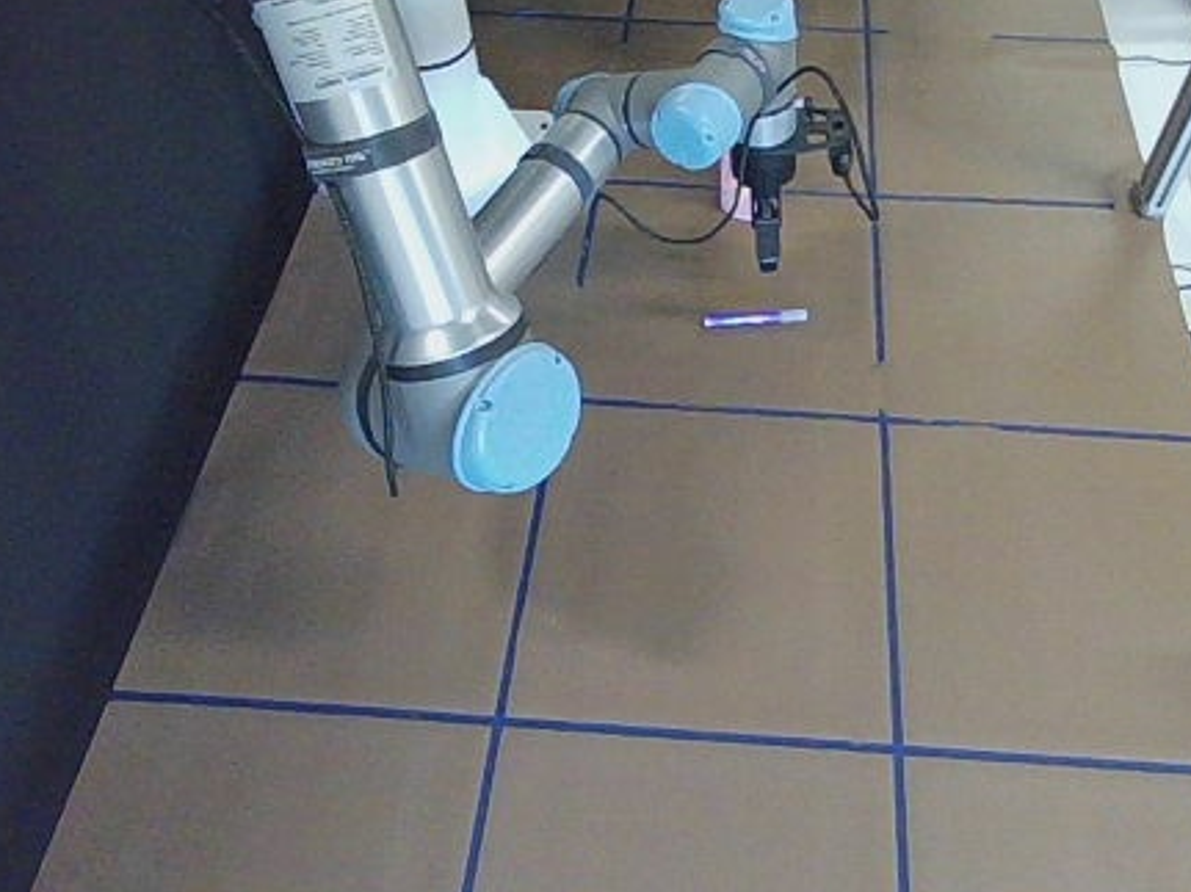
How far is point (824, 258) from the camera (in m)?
1.395
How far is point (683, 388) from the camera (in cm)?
126.3
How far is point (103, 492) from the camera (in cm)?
116.7
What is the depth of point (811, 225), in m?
1.431
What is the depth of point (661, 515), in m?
1.160
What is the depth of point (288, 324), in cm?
131.9
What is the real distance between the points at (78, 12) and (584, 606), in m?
0.787
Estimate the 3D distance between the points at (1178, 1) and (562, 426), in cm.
172.6
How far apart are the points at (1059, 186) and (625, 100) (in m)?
0.763
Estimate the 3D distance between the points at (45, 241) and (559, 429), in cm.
60.3
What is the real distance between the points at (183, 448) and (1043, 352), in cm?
112.2
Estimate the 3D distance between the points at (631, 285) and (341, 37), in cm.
74.3
